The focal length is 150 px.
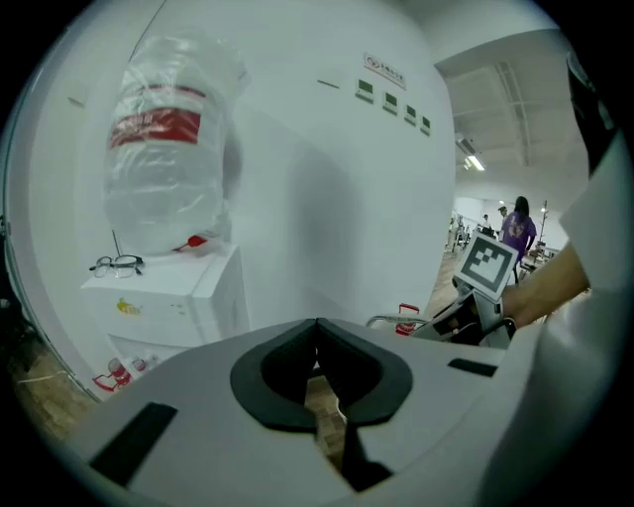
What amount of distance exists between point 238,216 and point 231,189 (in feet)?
0.255

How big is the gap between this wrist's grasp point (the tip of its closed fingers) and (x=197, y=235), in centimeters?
27.1

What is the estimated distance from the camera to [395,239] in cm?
62.1

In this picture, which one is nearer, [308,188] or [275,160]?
[275,160]

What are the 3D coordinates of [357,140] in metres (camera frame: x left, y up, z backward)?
(-0.142, 0.385, -0.439)

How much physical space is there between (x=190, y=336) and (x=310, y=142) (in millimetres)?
546

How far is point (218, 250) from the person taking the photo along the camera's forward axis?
30.4cm

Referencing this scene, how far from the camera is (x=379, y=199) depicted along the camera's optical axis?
535 millimetres

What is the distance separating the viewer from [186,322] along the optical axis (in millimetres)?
165

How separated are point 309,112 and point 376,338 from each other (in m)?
0.563

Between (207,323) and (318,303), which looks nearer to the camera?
(207,323)

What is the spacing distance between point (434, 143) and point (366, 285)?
0.831 metres

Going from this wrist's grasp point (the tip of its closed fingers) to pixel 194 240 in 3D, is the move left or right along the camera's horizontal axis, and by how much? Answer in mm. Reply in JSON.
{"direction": "left", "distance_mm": 229}

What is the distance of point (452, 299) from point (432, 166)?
184.6 cm

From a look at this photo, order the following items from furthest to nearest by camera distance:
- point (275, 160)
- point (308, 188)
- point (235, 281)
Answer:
1. point (308, 188)
2. point (275, 160)
3. point (235, 281)

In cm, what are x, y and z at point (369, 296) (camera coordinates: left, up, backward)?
(-24.8, -21.6, -66.4)

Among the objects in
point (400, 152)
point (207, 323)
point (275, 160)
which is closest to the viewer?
point (207, 323)

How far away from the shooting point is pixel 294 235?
0.465 meters

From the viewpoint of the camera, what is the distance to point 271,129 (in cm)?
34.9

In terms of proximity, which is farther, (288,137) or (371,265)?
(371,265)

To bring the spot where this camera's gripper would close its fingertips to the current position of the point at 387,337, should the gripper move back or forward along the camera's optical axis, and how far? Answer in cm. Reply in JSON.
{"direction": "back", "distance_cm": 3.3}

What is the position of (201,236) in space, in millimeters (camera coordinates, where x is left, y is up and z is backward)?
(217, 28, -242)

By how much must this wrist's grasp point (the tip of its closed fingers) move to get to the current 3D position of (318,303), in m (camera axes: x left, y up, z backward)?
(-0.001, -0.156, -0.463)

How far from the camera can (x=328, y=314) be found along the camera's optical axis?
0.610 metres

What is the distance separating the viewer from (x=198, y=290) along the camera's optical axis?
0.173 meters

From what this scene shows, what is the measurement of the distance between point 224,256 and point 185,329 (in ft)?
0.529

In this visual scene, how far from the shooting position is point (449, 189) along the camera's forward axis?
689 mm
